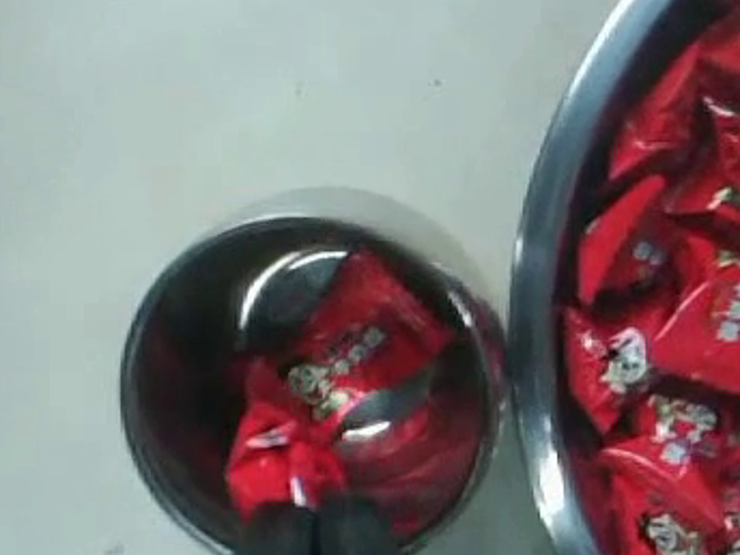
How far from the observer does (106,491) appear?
0.889 feet

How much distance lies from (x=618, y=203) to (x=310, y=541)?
143mm

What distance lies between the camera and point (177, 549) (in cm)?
27.1

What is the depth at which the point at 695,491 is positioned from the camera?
0.232 meters

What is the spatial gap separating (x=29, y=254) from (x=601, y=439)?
0.484 feet

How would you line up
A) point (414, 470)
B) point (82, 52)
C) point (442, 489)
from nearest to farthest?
point (442, 489), point (414, 470), point (82, 52)

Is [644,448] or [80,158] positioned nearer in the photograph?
[644,448]

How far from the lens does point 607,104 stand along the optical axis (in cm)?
21.9

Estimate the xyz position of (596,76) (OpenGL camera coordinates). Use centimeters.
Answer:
(4.6, 4.1, -21.8)

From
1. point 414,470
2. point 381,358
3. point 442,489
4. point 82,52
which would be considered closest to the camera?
point 442,489

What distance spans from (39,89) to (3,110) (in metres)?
0.011

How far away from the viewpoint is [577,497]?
0.736ft

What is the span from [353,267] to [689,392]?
8.2 cm

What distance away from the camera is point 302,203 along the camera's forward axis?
26.1cm

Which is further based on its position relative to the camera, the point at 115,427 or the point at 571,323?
the point at 115,427

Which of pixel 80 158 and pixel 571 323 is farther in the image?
pixel 80 158

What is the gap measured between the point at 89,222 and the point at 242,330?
54 millimetres

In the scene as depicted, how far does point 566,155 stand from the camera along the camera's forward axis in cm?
21.9

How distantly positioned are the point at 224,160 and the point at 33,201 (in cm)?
5.1

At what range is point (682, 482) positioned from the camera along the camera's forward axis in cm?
23.2

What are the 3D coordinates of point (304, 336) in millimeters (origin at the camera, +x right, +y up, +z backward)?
(-15, -14, -246)

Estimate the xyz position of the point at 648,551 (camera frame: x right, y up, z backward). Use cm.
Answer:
(5.9, -5.8, -22.8)

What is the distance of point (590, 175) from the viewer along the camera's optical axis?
224 millimetres
